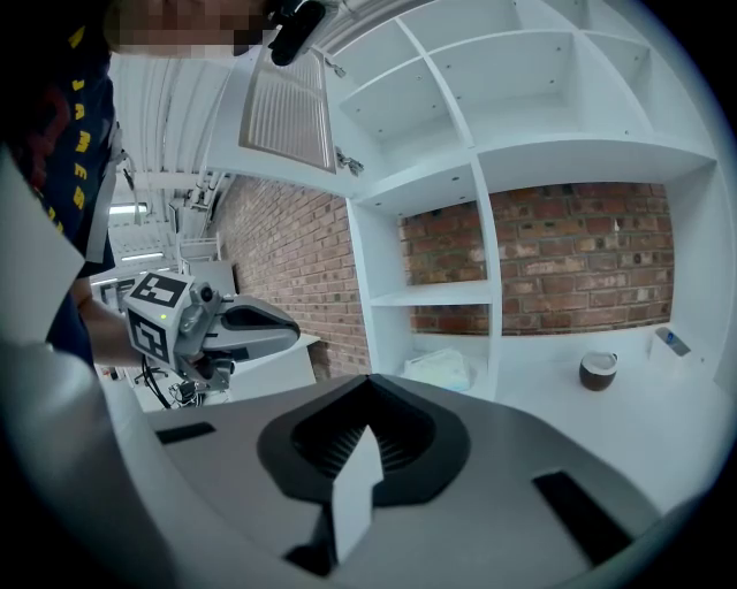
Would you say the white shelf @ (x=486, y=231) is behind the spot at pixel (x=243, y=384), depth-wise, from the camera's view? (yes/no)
no
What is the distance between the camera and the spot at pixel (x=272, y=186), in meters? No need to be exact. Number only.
1.14
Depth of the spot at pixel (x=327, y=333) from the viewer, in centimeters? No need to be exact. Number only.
101
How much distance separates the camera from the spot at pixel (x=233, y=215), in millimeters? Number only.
1760
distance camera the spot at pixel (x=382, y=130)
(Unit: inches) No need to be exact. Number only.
19
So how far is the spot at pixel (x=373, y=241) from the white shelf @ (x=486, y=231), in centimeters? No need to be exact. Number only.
27
